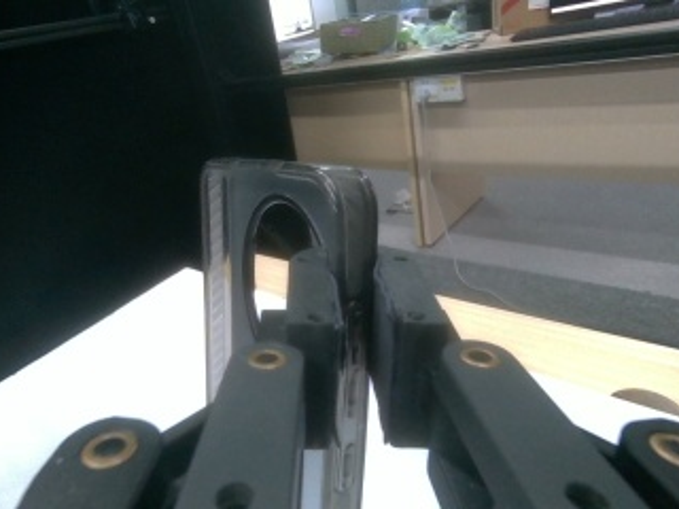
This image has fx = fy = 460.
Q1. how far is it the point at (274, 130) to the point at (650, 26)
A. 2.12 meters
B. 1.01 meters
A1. B.

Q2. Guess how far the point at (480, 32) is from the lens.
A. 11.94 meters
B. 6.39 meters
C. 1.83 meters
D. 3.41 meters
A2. C.

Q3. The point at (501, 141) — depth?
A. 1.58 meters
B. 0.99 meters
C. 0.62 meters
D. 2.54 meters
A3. A.

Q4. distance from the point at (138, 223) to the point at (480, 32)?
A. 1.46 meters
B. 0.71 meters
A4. A.

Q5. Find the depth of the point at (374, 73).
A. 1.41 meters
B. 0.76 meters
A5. A.

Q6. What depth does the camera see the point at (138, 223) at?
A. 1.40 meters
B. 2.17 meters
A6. A.

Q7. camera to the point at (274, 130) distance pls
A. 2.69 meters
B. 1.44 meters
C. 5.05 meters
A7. B.

